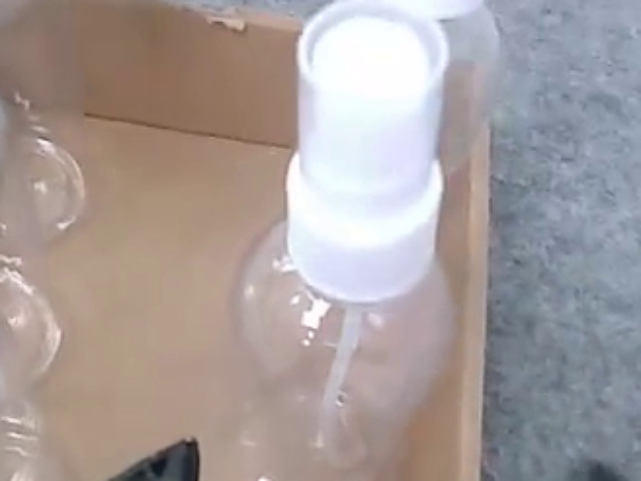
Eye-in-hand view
(1) What depth would a depth sensor at the camera report for the spot at (106, 241)? Report lengths in inches. Round it.
Solution: 13
(2) How far apart are the spot at (106, 241) and the spot at (65, 466) in real space, point to point? Report lengths in inches. Round it.
Solution: 3
(3) Let me check the distance from the spot at (85, 266) to the spot at (636, 261). Report lengths in inches. Round it.
Solution: 9
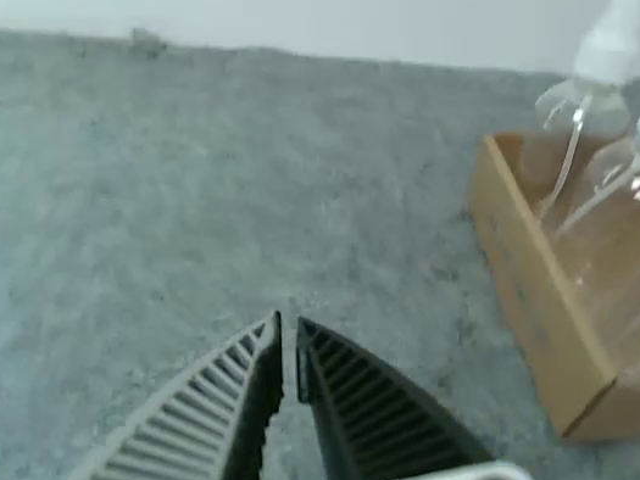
(4) What depth would a depth sensor at the camera report for the spot at (416, 275)? Report lengths in inches. Round it.
Solution: 13
(5) How far apart are the spot at (479, 356) and the spot at (310, 74) in real space, point to point? Report lengths in inches. Round it.
Solution: 12
(6) Let me check the distance from the spot at (477, 269) to the spot at (383, 347). Report lengths in inches. Round it.
Solution: 3
